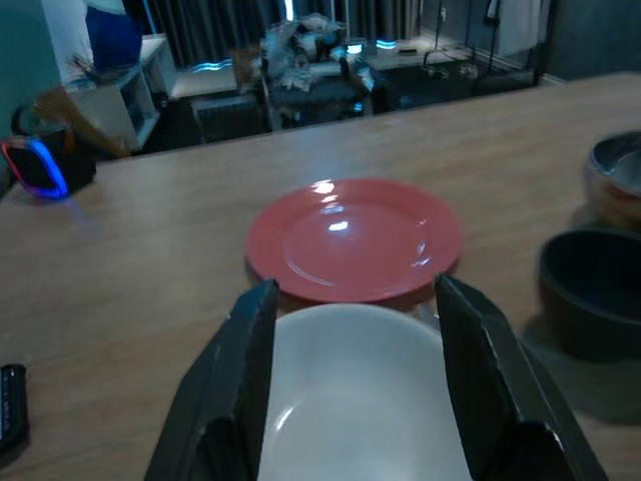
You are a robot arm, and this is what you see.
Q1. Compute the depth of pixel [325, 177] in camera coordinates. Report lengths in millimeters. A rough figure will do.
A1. 541 mm

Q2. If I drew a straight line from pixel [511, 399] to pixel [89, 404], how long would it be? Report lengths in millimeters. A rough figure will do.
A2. 312 mm

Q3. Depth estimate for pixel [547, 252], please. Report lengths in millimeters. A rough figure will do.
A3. 291 mm

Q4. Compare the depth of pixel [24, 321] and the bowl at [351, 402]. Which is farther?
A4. pixel [24, 321]

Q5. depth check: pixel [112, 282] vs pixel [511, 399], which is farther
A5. pixel [112, 282]

